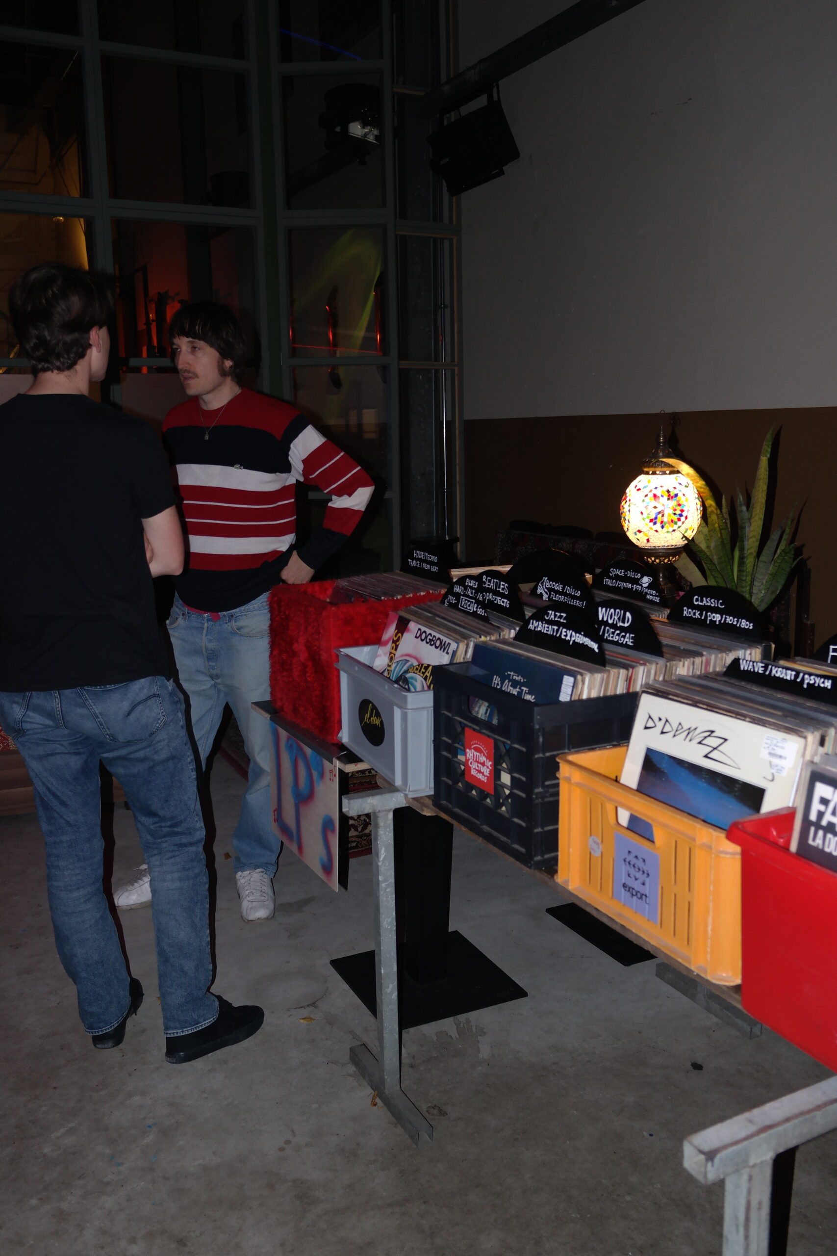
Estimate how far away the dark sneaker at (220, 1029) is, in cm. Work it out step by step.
Edge pixels: (165, 1047), (263, 1009)
True size parallel to the image plane ≈ 25.9 cm
Size in pixels = √((263 − 165)² + (1047 − 1009)²) = 105 px
Focal length ≈ 1050 px
Distance = focal length × true size ÷ size in pixels = 1050 × 25.9 ÷ 105 = 259.0 cm
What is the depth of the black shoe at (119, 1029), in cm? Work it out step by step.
Edge pixels: (140, 982), (96, 1048)
True size parallel to the image plane ≈ 20.0 cm
Size in pixels = √((140 − 96)² + (1048 − 982)²) = 79 px
Distance = focal length × true size ÷ size in pixels = 1050 × 20.0 ÷ 79 = 265.8 cm
